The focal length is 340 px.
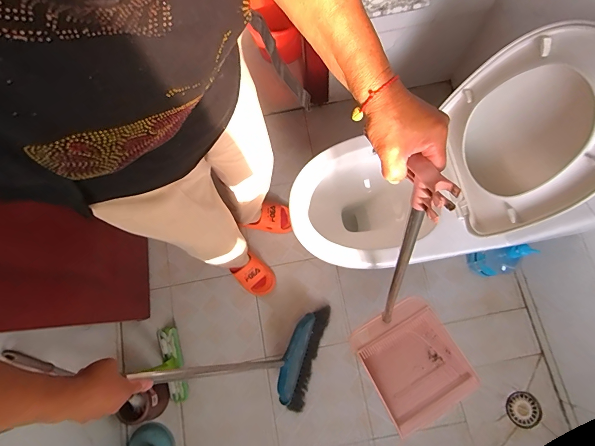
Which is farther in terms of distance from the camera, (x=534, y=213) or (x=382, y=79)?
(x=534, y=213)

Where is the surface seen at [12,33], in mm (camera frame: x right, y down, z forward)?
(-136, -91, 162)

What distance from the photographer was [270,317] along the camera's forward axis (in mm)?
1239

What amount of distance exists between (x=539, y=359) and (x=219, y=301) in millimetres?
1128

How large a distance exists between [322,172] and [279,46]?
0.79 m

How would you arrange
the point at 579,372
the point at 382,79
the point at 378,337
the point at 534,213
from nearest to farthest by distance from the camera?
the point at 382,79 < the point at 534,213 < the point at 378,337 < the point at 579,372

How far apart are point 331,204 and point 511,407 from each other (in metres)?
0.92

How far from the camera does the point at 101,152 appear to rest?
24.3 cm

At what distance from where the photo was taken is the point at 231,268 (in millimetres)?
1217

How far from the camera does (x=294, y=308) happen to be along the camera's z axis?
4.067ft

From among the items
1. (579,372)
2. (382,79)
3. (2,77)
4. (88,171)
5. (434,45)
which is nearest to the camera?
(2,77)

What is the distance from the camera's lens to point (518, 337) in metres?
1.20

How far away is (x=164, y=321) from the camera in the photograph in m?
1.25

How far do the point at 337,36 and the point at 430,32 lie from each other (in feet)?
3.48

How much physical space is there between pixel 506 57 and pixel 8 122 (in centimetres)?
79.5

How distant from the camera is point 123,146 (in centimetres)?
25.6

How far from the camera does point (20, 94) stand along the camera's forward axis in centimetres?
18.2

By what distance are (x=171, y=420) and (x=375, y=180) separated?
1.08 meters

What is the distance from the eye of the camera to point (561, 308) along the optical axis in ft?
3.37

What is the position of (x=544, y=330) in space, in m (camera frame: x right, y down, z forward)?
(0.827, 0.359, 1.128)

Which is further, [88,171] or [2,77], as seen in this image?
[88,171]

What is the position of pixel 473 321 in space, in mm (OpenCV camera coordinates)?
(667, 373, 1280)

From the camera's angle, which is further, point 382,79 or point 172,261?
point 172,261
